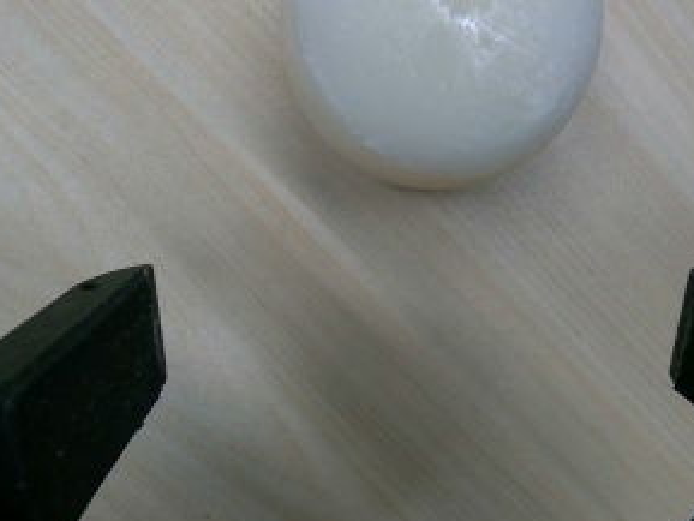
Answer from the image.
So how much further back is the surface at <399, 404> than the round white soap bar at <445, 63>, then in centimeters? Round it.
roughly 5 cm

the surface at <3, 267> or the surface at <351, 58> nearer to camera
the surface at <351, 58>

camera to the surface at <361, 198> distance pls
(Unit: centimeters) Round it.
roughly 14 cm

How far back from the lens is the surface at <217, 42> in centimeters? Round it.
roughly 13 cm

what depth is the surface at <190, 426> at
(Unit: centimeters) Round it.
roughly 14 cm

In this image, is the surface at <395, 44> over 15 cm away from the camera?
no

